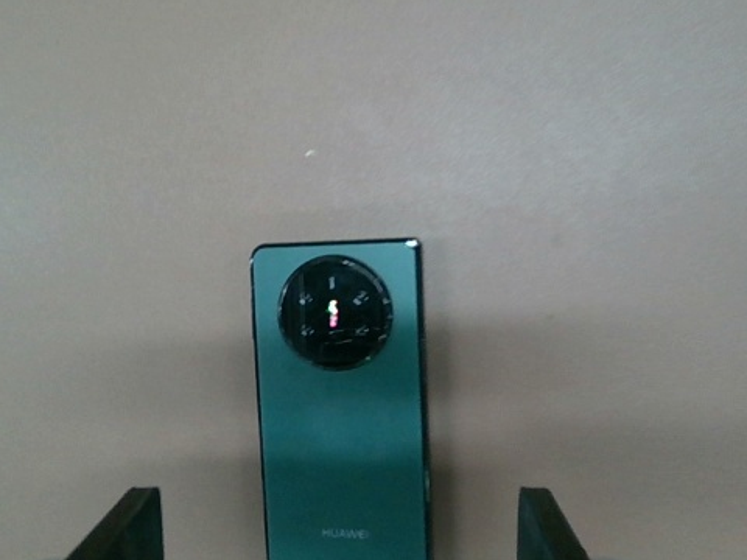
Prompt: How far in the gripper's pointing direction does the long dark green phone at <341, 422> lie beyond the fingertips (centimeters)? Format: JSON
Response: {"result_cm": 8.4}

